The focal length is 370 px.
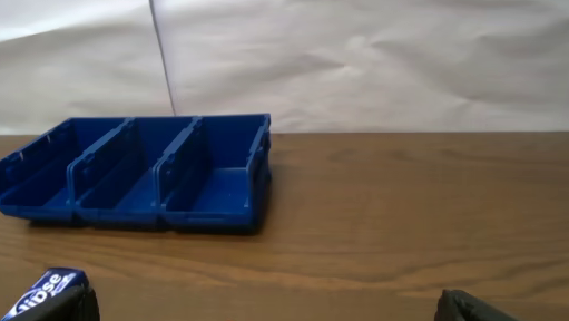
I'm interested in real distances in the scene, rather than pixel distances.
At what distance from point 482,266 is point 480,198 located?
11.9cm

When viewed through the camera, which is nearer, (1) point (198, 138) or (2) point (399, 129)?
(1) point (198, 138)

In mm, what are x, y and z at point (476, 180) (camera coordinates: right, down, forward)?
(239, 25, 463)

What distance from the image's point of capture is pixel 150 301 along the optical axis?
311mm

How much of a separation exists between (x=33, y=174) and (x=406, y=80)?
20.64 inches

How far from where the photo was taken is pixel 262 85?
22.33 inches

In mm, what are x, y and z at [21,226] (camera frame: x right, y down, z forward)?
(-315, 79, 418)

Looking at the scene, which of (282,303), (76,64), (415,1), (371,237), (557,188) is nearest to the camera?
(282,303)

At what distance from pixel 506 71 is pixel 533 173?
0.526 ft

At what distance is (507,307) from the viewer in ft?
0.959

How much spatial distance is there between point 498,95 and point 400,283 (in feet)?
1.259

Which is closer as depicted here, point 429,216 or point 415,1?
point 429,216

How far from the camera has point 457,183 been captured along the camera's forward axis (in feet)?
1.507

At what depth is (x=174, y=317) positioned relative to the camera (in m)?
0.295

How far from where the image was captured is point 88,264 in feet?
1.164

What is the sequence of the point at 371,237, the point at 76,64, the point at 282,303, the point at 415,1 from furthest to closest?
the point at 76,64
the point at 415,1
the point at 371,237
the point at 282,303

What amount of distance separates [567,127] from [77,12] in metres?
0.769

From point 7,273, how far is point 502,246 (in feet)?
1.608

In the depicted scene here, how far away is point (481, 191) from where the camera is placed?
442 mm

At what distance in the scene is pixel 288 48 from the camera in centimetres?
53.7

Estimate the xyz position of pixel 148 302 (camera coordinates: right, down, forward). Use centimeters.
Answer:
(-12.0, 12.5, 31.0)

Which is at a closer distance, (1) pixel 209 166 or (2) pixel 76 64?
(1) pixel 209 166

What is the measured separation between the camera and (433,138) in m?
0.578
